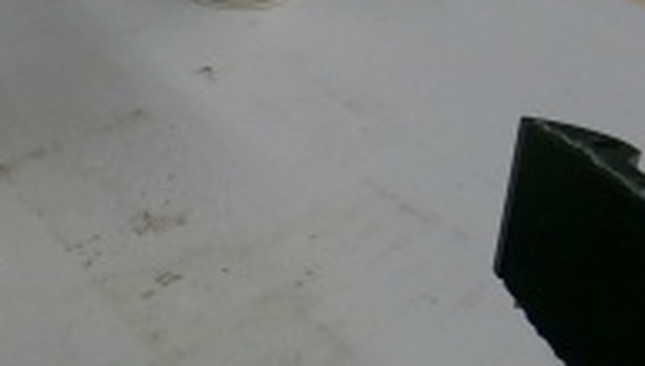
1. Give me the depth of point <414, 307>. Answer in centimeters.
25.9 centimeters
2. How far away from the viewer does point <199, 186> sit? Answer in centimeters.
29.8 centimeters
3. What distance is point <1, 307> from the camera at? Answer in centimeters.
23.7 centimeters
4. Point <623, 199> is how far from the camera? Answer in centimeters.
9.3 centimeters
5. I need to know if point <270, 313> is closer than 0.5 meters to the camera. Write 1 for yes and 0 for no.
1
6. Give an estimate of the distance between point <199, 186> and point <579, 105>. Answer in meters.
0.186 meters
